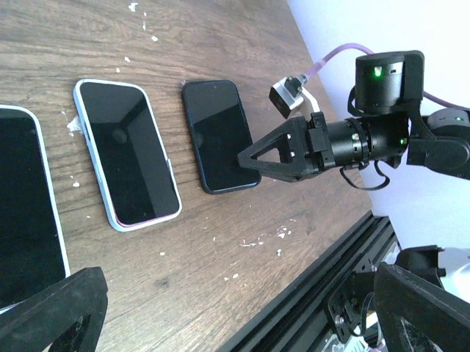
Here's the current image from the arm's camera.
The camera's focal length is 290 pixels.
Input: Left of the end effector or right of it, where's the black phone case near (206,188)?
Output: left
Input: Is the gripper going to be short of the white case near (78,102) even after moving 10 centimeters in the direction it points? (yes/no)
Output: yes
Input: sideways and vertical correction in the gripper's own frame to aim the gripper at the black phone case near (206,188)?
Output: left: 1.5 inches, down: 3.3 inches
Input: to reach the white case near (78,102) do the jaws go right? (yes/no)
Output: no
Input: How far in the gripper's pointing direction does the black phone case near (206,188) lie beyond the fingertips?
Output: around 9.2 inches
